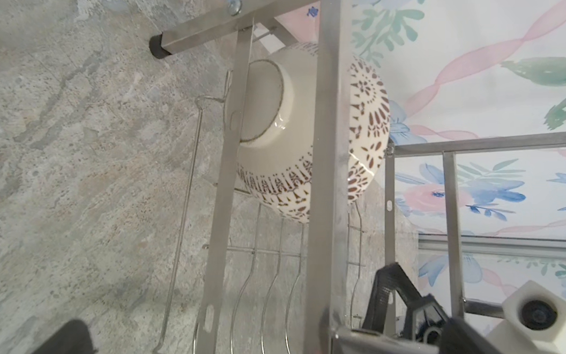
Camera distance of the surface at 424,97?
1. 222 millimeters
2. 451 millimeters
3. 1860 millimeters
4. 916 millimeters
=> 2.
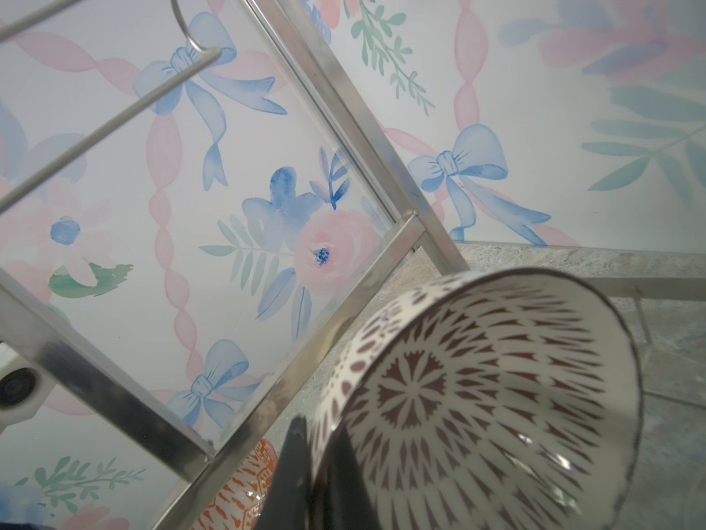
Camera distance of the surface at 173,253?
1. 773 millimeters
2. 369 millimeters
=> 2.
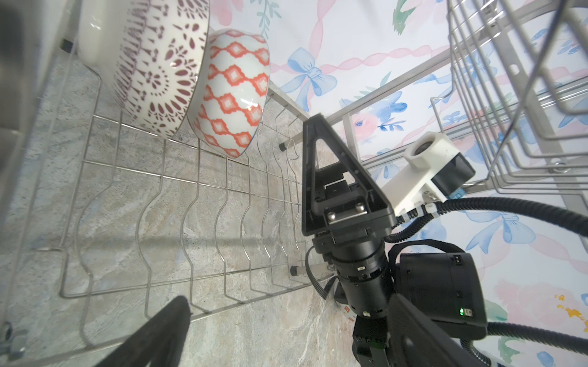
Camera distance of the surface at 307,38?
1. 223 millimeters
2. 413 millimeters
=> 2.
